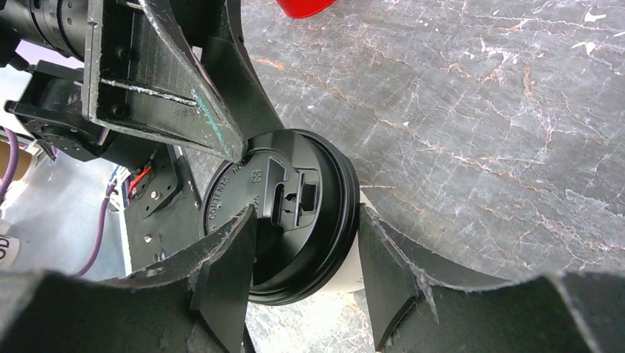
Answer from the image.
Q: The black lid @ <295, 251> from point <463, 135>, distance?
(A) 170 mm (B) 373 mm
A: A
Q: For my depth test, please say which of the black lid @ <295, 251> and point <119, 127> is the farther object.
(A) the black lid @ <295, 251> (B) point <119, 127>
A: B
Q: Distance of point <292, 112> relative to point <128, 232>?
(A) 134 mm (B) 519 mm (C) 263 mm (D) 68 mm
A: C
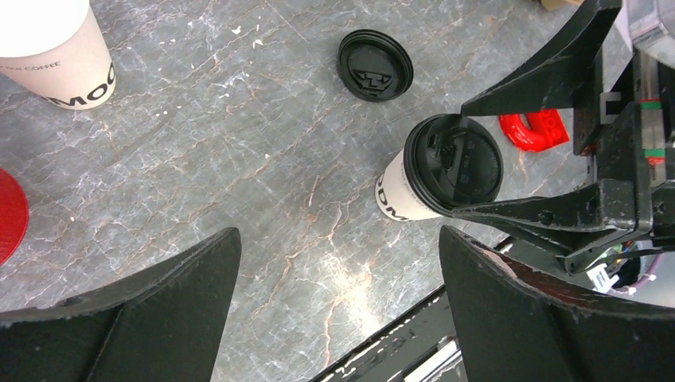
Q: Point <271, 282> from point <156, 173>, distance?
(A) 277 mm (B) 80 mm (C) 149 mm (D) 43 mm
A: C
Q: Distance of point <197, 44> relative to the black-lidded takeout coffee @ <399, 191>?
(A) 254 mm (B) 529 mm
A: A
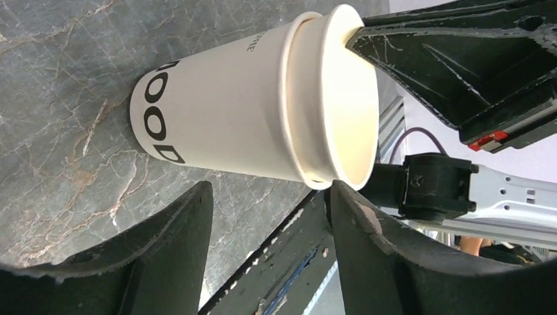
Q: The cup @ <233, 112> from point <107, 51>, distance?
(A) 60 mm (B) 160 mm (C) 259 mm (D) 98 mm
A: D
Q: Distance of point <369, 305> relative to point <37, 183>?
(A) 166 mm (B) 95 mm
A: A
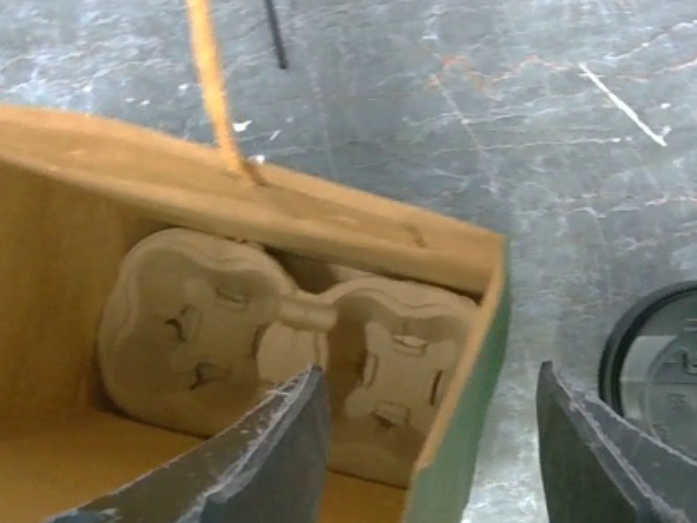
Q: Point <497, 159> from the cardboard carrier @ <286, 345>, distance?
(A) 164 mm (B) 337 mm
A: A
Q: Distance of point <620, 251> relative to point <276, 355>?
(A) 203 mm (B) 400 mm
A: A
